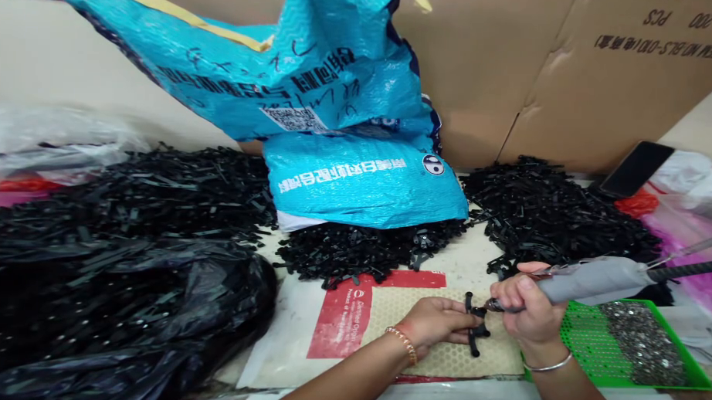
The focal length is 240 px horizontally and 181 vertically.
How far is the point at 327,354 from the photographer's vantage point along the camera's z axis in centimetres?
34.5

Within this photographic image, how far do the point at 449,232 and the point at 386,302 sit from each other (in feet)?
0.654

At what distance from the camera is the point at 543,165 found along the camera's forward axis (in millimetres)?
501

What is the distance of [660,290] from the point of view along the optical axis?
29.3cm

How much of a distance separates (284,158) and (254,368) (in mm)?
411

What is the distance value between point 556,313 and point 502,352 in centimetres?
14.9

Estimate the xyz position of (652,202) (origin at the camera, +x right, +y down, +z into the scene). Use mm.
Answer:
(677, 1, 404)

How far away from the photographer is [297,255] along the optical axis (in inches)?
18.65

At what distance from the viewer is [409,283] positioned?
0.413 meters

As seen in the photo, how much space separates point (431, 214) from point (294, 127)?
0.275 metres

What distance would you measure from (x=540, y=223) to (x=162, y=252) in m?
0.630

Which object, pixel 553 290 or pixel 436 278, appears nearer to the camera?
pixel 553 290

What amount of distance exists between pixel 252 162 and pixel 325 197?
30.2cm

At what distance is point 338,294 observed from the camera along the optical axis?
0.417 metres

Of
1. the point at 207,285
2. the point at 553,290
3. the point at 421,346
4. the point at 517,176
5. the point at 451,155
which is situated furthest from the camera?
the point at 451,155

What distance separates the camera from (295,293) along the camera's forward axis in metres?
0.434

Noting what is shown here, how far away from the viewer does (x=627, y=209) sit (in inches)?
16.64

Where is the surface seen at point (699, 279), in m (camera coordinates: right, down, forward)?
(0.570, 0.174, 0.259)

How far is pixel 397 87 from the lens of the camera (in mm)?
349

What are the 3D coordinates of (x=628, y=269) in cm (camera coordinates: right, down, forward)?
(21.5, 7.2, 13.9)

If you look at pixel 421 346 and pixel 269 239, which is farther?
pixel 269 239

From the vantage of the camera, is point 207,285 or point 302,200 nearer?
point 207,285

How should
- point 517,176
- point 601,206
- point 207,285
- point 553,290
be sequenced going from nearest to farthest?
point 553,290 → point 207,285 → point 601,206 → point 517,176
